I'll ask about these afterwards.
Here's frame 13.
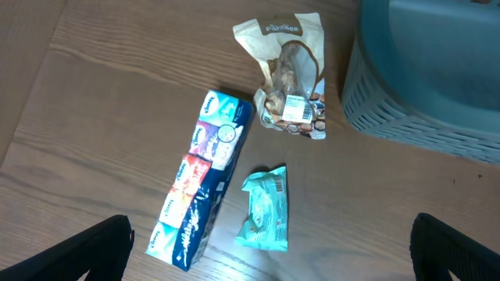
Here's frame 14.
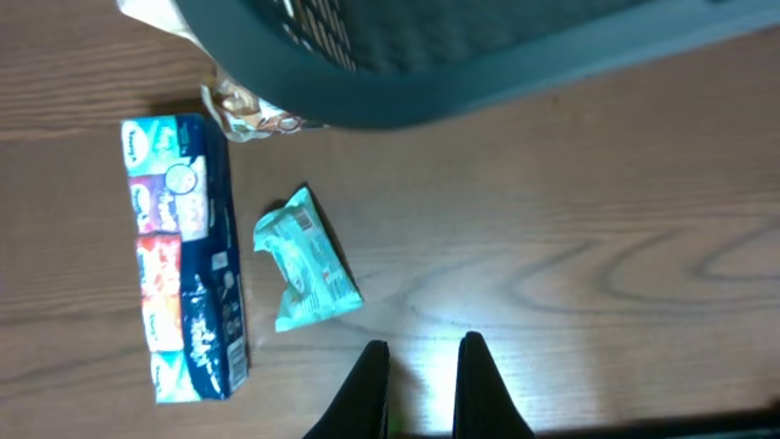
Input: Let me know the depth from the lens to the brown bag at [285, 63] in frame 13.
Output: Around 398 mm.
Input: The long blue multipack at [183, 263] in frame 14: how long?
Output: Around 258 mm.
